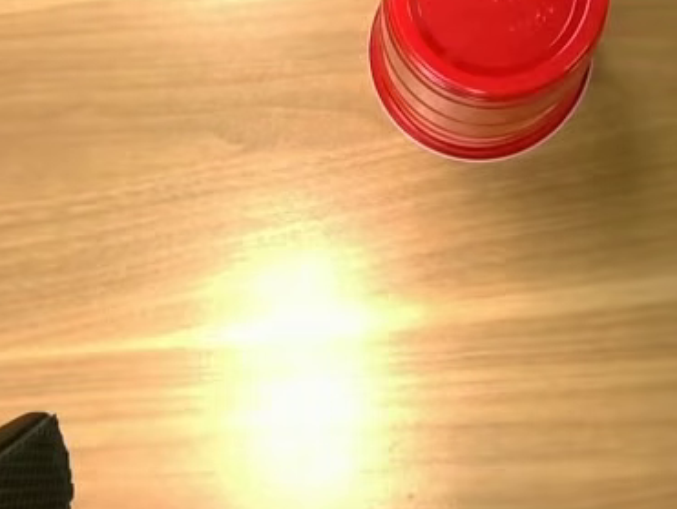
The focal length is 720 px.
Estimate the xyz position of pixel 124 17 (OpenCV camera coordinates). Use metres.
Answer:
(-0.095, -0.106, 0.319)

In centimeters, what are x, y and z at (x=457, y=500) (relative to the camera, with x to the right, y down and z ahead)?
(5.4, 11.1, 32.6)

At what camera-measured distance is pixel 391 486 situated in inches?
12.99

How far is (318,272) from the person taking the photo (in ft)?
1.056

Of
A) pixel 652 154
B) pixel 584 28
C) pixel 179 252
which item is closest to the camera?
pixel 584 28

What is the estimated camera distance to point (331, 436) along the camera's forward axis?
0.331 metres

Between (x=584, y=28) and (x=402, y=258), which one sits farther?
(x=402, y=258)

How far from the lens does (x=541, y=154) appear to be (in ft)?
0.984

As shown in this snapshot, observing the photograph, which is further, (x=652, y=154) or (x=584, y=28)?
(x=652, y=154)

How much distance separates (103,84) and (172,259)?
85 millimetres

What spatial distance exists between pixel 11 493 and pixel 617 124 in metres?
0.278

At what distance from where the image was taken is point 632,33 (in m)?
0.287

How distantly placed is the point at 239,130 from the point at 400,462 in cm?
16.5

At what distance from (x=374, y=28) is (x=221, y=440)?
198mm

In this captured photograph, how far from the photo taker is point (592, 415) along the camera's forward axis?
1.024ft

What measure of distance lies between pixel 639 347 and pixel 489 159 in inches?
4.14

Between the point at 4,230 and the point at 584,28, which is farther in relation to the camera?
the point at 4,230

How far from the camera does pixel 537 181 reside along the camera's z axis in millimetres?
302

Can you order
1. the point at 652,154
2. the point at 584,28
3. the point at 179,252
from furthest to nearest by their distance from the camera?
the point at 179,252
the point at 652,154
the point at 584,28

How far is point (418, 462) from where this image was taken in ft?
1.072

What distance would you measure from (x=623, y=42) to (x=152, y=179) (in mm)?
215

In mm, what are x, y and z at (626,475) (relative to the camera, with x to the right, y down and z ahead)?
(128, 98, 313)

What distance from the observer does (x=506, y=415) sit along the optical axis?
31.8 cm
